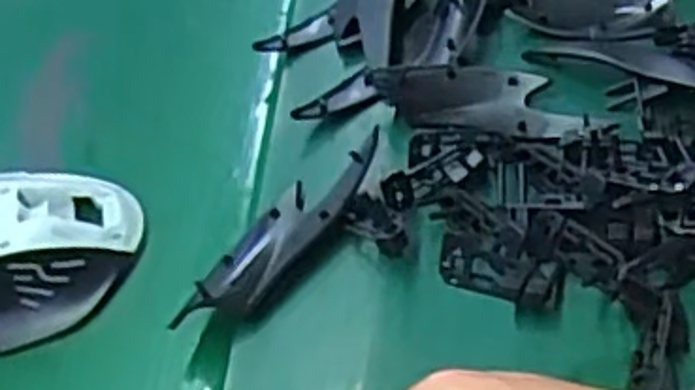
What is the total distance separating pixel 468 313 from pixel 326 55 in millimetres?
156

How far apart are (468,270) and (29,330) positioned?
163mm

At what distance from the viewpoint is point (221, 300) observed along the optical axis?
389mm

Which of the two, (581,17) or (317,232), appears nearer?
(317,232)

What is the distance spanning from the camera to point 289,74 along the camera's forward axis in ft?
1.597

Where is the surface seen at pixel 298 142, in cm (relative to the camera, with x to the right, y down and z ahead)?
(-2.0, -2.2, 44.7)

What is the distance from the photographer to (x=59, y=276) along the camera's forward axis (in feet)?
1.346

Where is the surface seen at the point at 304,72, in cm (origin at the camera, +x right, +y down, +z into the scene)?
(-1.9, -5.6, 48.6)

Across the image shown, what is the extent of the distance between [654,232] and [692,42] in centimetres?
10.9

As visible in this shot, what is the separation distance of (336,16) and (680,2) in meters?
0.155

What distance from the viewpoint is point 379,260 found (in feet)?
1.294

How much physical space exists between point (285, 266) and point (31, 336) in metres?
0.097

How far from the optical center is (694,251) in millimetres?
369

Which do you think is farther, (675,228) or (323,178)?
(323,178)

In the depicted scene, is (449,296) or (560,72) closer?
(449,296)

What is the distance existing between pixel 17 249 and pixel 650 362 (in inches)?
8.91

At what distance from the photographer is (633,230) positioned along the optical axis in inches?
14.85

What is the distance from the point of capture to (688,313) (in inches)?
14.41

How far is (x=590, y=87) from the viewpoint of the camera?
0.436 metres

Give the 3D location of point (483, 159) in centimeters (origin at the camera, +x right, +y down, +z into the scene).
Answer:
(5.2, -1.4, 40.6)

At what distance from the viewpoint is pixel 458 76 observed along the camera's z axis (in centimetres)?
44.3
